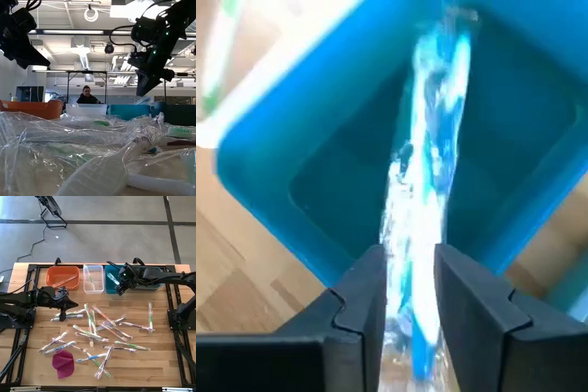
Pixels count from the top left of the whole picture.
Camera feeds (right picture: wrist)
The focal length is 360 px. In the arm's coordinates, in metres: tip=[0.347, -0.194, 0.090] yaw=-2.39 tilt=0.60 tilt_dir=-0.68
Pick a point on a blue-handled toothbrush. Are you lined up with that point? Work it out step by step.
Blue-handled toothbrush: at (428, 185)
Where the gripper would land if lowered vertically: (416, 260)
Gap right in the image ≈ 0.007 m
Gap up in the image ≈ 0.032 m
Image right, in the arm's axes = (cos(yaw), sin(yaw)) = (cos(-2.39), sin(-2.39)) = (-0.731, -0.683)
Image up, in the arm's axes = (-sin(yaw), cos(yaw)) = (0.683, -0.731)
Move = gap right × image right + gap up × image up = 0.007 × (-0.731, -0.683) + 0.032 × (0.683, -0.731) = (0.017, -0.028) m
Goal = tip + move = (0.347, -0.194) + (0.017, -0.028) = (0.364, -0.222) m
Distance to move = √(0.017² + (-0.028)²) = 0.033 m
Lined up (within 0.02 m)? 0.033 ≥ 0.02, so no
